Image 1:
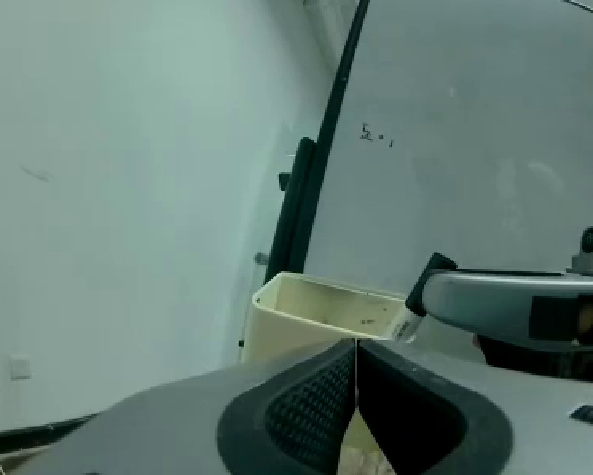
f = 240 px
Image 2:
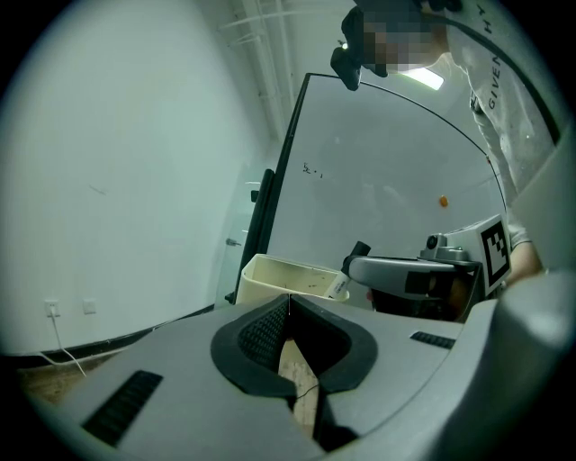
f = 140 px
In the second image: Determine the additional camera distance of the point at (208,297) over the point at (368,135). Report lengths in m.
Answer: 1.30
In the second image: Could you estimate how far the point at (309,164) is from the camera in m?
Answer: 0.28
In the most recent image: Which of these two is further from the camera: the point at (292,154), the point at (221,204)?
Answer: point at (221,204)
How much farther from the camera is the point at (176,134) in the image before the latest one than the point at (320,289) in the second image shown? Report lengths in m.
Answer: 1.13
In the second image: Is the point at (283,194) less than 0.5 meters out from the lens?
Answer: Yes
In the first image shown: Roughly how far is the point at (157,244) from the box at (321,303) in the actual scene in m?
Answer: 1.39
